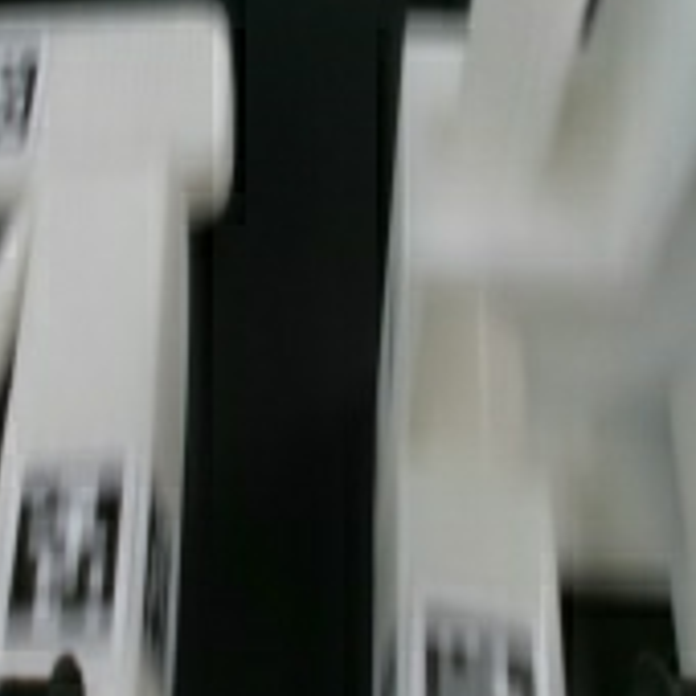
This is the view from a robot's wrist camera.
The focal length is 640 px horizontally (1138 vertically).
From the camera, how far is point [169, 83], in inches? Maybe 6.8 in.
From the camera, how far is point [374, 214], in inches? Point [374, 214] sits about 7.4 in away.
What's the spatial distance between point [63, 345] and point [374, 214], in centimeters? Roughly 8.8 cm in a straight line.
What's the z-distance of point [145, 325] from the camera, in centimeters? 13.8 cm from the camera.
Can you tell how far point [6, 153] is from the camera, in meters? About 0.165 m.
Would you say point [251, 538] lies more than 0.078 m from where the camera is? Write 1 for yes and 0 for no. 1
